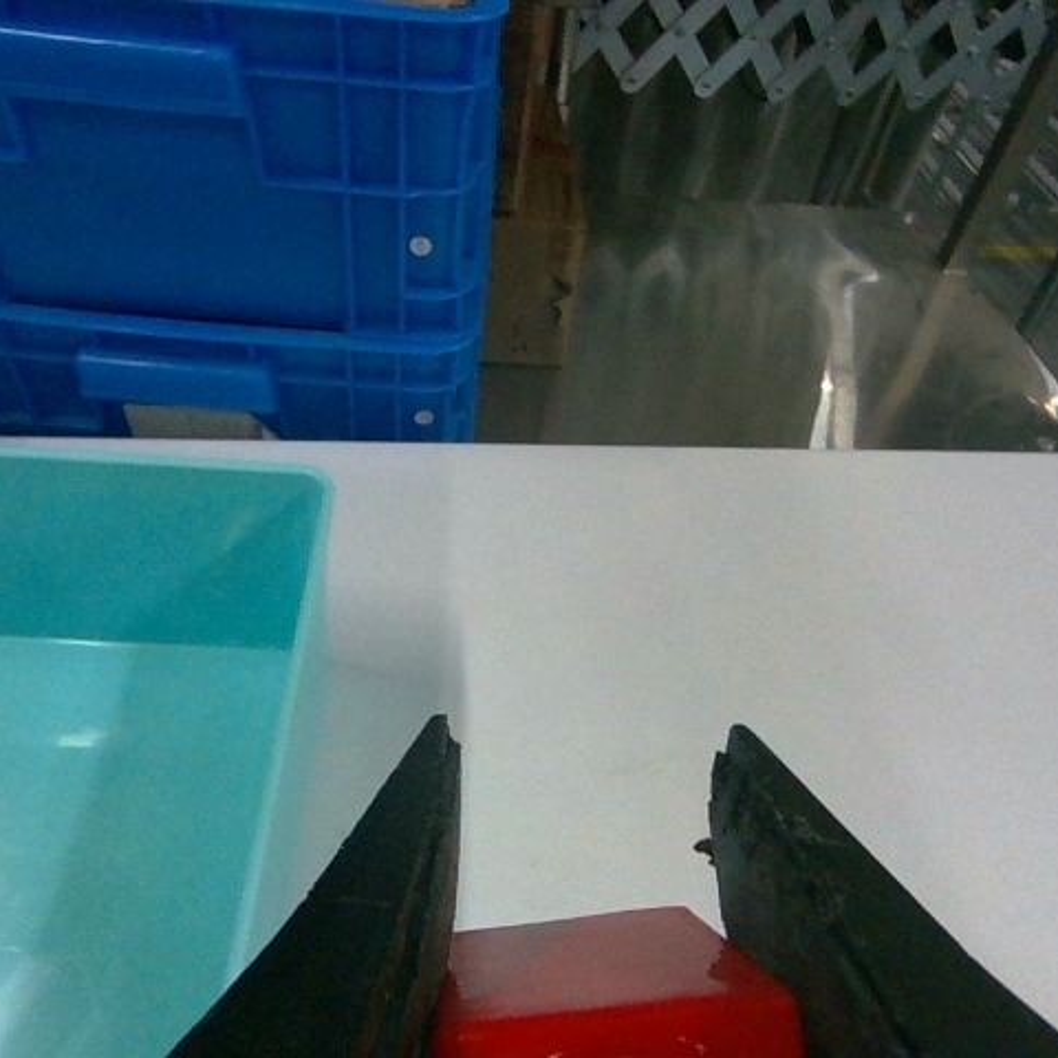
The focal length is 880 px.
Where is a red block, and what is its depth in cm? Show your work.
Location: (611, 986)
Opposite edges: (446, 981), (776, 981)
Span in the image = 776 - 446 = 330 px
Physical span ~ 3.1 cm
Depth = focal length * physical span / span in the image = 880 * 3.1 / 330 = 8.3 cm
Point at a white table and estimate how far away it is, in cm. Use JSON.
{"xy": [843, 640], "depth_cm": 42.3}
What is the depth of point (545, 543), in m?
0.450
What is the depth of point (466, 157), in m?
0.415
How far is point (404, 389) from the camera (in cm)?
49.4
